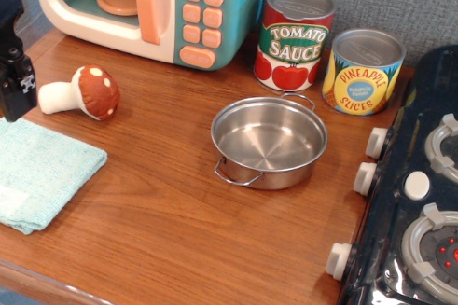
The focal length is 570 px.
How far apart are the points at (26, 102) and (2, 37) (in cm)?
5.6
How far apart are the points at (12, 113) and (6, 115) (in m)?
0.009
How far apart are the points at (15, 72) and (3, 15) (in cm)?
4.2
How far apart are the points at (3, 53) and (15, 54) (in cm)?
0.8
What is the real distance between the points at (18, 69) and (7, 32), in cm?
2.8
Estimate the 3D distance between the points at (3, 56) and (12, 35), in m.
0.020
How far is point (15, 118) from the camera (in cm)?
41.4
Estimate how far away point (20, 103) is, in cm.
41.5
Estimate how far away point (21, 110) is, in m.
0.420
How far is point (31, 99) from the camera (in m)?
0.421
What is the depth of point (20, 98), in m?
0.412
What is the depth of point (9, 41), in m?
0.374
